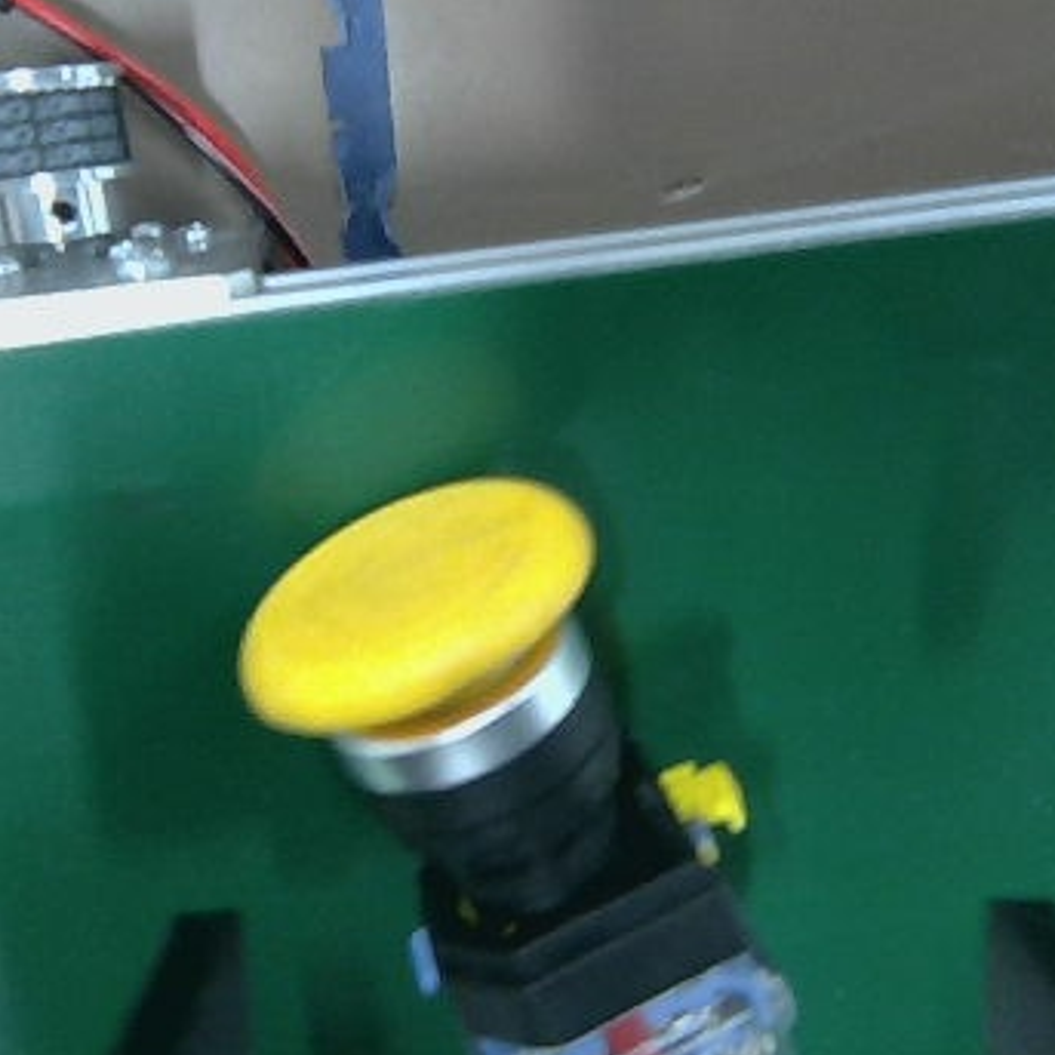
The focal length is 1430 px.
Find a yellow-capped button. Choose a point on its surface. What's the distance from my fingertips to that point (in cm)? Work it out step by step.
Where the fingertips would meet: pixel (605, 957), depth ≈ 16.0 cm
Yellow-capped button: pixel (407, 616), depth ≈ 14.8 cm
Forward = object depth − fingertip depth = 14.8 − 16.0 = -1.2 cm
Right of the fingertips ≈ -2.1 cm
Down from the fingertips ≈ -4.0 cm
Distance = √(forward² + right² + down²) = √((-1.2)² + (-2.1)² + (-4.0)²) = 4.7 cm
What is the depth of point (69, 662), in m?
0.161
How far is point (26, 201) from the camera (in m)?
0.176
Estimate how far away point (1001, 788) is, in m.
0.183
